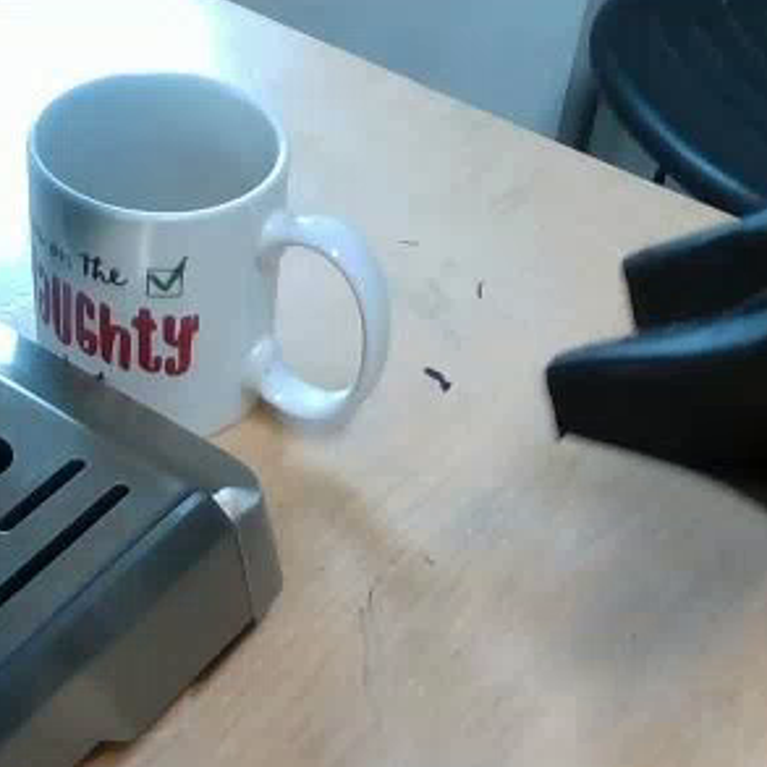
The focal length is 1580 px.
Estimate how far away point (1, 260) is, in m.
0.587
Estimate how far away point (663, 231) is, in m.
0.630
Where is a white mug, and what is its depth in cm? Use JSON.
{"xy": [163, 221], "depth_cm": 45.5}
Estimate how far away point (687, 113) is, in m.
1.079
